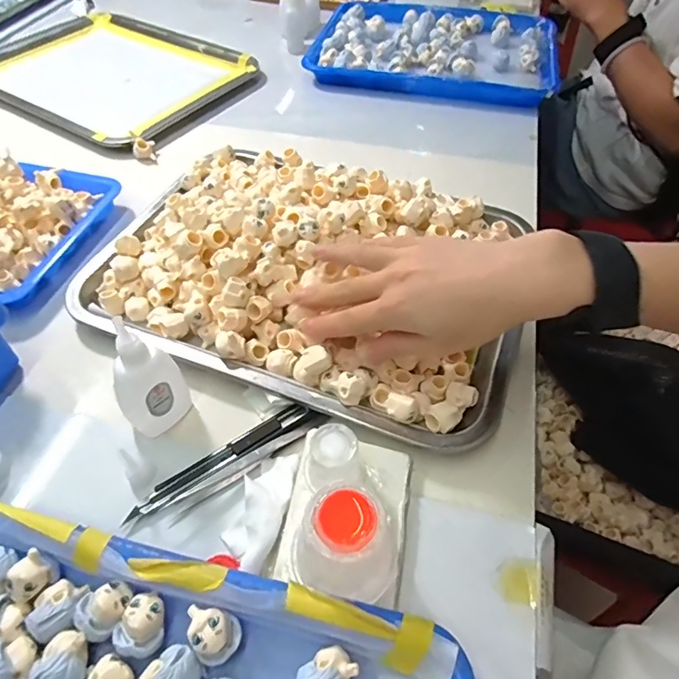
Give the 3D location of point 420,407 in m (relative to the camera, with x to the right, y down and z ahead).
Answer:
(0.055, 0.046, 0.323)

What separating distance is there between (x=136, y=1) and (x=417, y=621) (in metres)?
1.06

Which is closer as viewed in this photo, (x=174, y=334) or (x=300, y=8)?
(x=174, y=334)

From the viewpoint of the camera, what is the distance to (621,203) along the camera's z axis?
845mm

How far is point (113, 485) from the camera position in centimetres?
31.1

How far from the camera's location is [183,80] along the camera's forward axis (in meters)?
0.64

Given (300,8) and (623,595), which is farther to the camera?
(300,8)

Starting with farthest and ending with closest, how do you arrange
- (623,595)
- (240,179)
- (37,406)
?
(623,595) > (240,179) > (37,406)

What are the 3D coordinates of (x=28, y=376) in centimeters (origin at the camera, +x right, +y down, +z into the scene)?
(-23.7, 2.8, 36.4)

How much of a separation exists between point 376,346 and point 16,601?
0.792 ft

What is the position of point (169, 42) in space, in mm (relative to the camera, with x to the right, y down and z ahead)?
(-250, -435, 697)

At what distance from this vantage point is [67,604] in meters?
0.25

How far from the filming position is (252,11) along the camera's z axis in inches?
31.23

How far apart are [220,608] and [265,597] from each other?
2.5 centimetres

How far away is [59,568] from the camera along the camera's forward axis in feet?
0.87

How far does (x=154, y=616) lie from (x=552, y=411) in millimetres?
481

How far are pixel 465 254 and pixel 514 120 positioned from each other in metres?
0.40

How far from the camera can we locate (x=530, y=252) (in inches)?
10.09

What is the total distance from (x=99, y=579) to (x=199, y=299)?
191mm

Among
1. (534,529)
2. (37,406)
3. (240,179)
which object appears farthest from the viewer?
(240,179)

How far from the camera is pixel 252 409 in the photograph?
13.50 inches

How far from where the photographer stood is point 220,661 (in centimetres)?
23.8

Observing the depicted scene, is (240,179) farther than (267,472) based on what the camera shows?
Yes
